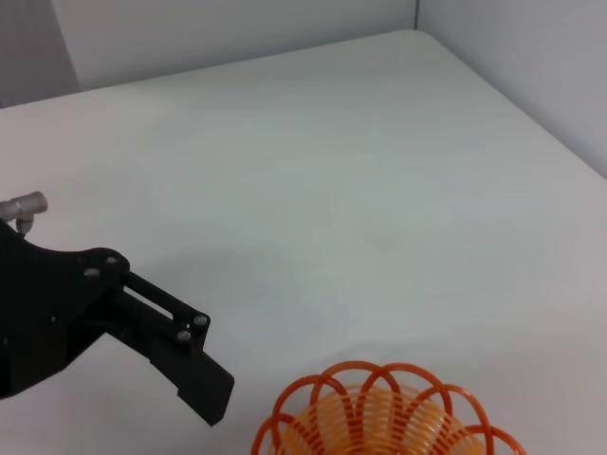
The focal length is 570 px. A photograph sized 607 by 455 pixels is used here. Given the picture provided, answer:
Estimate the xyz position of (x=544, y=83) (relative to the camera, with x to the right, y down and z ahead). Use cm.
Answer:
(20.5, -12.7, 50.5)

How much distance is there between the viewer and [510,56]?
0.539 meters

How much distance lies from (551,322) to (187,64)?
0.469m

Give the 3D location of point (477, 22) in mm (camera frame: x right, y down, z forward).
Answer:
(167, -206, 576)

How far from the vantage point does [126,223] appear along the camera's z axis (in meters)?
0.445

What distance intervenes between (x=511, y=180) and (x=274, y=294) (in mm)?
216

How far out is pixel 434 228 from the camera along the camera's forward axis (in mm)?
423

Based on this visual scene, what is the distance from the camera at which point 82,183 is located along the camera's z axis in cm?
48.6

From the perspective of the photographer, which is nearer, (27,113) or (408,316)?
(408,316)

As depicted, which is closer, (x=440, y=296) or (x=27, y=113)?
(x=440, y=296)

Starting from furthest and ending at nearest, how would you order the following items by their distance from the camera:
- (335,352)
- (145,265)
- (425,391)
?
(145,265)
(335,352)
(425,391)

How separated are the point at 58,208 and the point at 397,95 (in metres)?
0.329

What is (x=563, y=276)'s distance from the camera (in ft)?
1.255

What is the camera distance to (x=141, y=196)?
18.44 inches

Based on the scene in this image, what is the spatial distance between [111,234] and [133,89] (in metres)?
0.229

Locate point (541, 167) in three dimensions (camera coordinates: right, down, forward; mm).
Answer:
(188, -51, 471)

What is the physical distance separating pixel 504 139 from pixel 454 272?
0.563 ft

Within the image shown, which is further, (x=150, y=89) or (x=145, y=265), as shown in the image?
(x=150, y=89)

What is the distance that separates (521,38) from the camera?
518 mm

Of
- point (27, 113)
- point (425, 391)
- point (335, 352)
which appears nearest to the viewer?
point (425, 391)

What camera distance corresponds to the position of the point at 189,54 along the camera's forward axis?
63.6 cm

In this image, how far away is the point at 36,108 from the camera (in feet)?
1.917

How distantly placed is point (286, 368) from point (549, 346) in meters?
0.156
